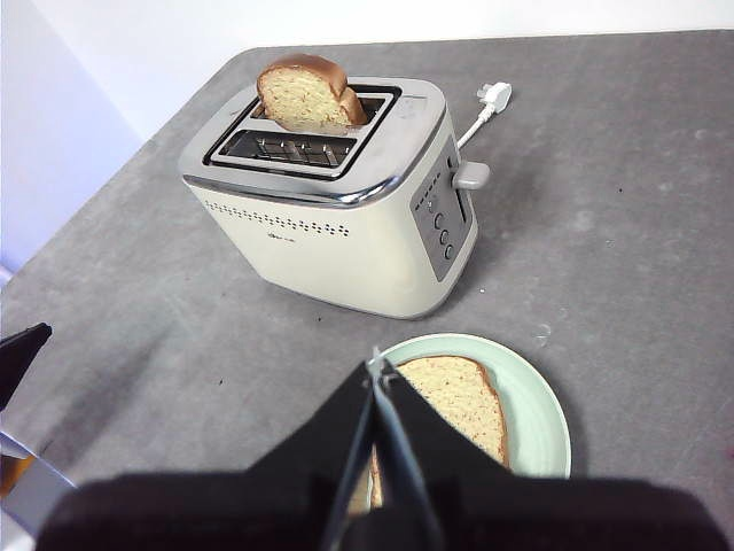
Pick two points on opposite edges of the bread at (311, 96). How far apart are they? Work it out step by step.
Physical size ≈ 5.9 cm
Edge pixels: (310, 56), (312, 123)
Size in the image = √((312 − 310)² + (123 − 56)²) = 67 px
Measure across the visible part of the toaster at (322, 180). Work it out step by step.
Physical size ≈ 28.7 cm
Edge pixels: (182, 152), (474, 212)
Size in the image = √((474 − 182)² + (212 − 152)²) = 298 px
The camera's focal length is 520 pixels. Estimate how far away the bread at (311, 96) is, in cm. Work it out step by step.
Distance from the camera = focal length × physical size / size in the image = 520 × 5.9 / 67 = 45.8 cm
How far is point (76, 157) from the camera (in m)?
1.439
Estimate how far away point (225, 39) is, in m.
1.085
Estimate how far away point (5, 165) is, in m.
1.300
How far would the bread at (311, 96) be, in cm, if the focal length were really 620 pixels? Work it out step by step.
Distance from the camera = focal length × physical size / size in the image = 620 × 5.9 / 67 = 54.6 cm
